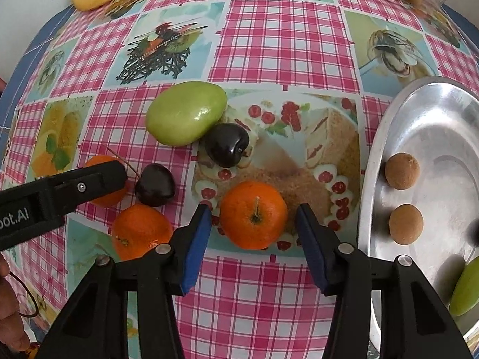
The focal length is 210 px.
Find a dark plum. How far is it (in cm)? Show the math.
Location: (227, 144)
Edges: (211, 160), (241, 126)
Size in pixels = sqrt((241 - 211)^2 + (160 - 126)^2) = 45 px
Physical size ≈ 2.7 cm
Distance from the camera = focal length * physical size / size in pixels = 210 * 2.7 / 45 = 12.6 cm
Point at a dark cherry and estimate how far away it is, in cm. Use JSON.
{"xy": [155, 185], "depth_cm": 11.9}
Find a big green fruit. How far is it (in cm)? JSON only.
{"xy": [186, 113], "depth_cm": 11.8}
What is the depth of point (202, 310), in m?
0.110
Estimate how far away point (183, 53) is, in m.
0.173
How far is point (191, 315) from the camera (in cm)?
10.9
